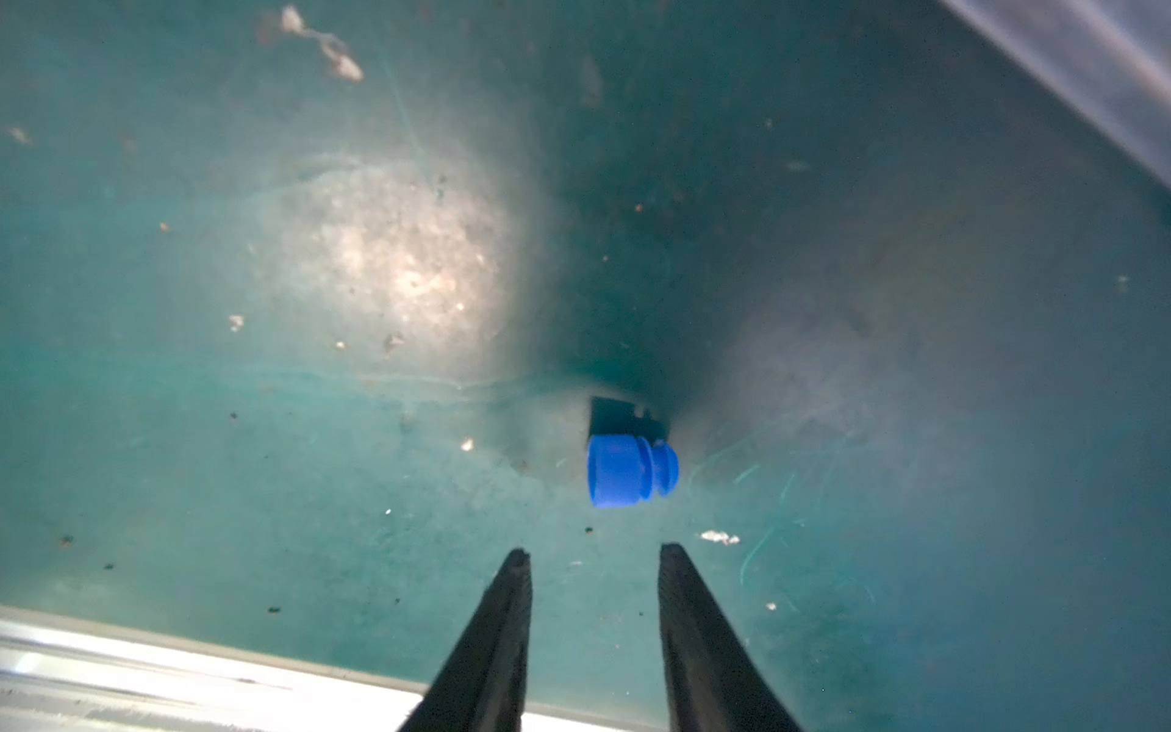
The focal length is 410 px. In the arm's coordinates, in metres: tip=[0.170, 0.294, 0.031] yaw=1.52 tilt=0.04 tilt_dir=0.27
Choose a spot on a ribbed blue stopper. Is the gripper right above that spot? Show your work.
Ribbed blue stopper: pixel (630, 472)
Going straight down, the gripper lands at: (587, 499)
Gap right in the picture ≈ 0.010 m
Gap up in the picture ≈ 0.022 m
Picture right, in the arm's axes = (cos(yaw), sin(yaw)) = (cos(1.52), sin(1.52)) = (0.051, 0.999)
Picture up, in the arm's axes = (-sin(yaw), cos(yaw)) = (-0.999, 0.051)
Move = gap right × picture right + gap up × picture up = 0.010 × (0.051, 0.999) + 0.022 × (-0.999, 0.051) = (-0.021, 0.011) m
New position = tip + move = (0.170, 0.294) + (-0.021, 0.011) = (0.149, 0.305) m
Length of the move = √((-0.021)² + 0.011²) = 0.024 m
Lined up (within 0.02 m)? 0.024 ≥ 0.02, so no
